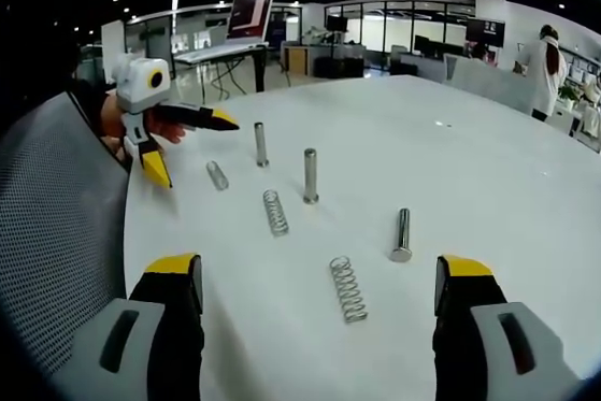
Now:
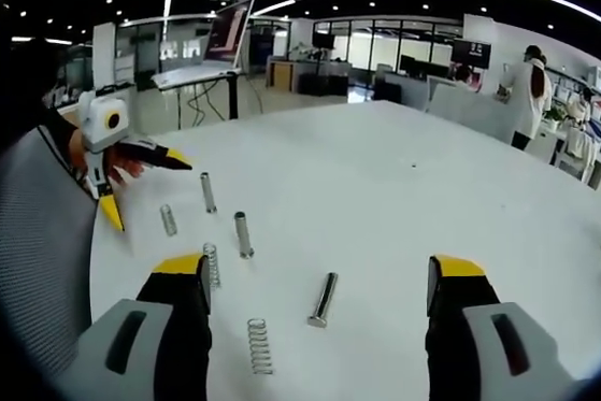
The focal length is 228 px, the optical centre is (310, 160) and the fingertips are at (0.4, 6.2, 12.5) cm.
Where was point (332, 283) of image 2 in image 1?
[406, 218]
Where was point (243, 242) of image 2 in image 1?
[310, 184]
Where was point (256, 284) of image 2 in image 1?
[328, 225]
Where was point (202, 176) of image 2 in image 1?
[256, 126]
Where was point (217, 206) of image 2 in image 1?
[269, 160]
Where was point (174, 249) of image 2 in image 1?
[226, 203]
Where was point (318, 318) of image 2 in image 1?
[404, 249]
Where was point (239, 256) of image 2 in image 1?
[303, 201]
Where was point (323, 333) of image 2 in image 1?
[407, 266]
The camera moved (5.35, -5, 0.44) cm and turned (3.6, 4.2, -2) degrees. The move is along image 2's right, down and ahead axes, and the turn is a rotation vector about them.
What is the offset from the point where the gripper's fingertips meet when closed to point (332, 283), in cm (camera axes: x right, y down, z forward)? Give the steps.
In image 1: (406, 218)
Lens distortion: too large to triangulate
Depth ~ 20.4 cm
Right of the camera ~ 2.2 cm
Down from the camera ~ 12.4 cm
From the fingertips = (right, down, depth) - fingertips = (2.2, 12.4, 20.4) - (0.4, 6.2, 12.5) = (1.8, 6.2, 7.9) cm
Would the fingertips close on that exact spot? no
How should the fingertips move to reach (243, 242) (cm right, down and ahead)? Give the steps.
In image 1: (310, 184)
Lens distortion: too large to triangulate
Depth ~ 22.1 cm
Right of the camera ~ -7.1 cm
Down from the camera ~ 8.6 cm
From the fingertips = (right, down, depth) - fingertips = (-7.1, 8.6, 22.1) - (0.4, 6.2, 12.5) = (-7.5, 2.4, 9.6) cm
Would the fingertips close on that exact spot? no
